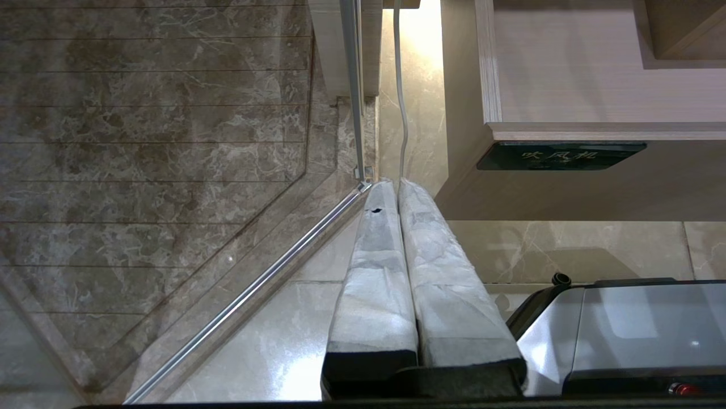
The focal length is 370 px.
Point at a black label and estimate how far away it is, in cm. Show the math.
Pixel: (558, 155)
Edges: (482, 156), (631, 156)
Apparent size = 631 - 482 = 149 px
Physical size: about 10.3 cm
Distance from the camera = focal length * physical size / apparent size = 370 * 10.3 / 149 = 25.6 cm
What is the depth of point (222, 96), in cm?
70.2
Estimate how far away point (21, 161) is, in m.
0.67
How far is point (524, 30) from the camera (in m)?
0.47
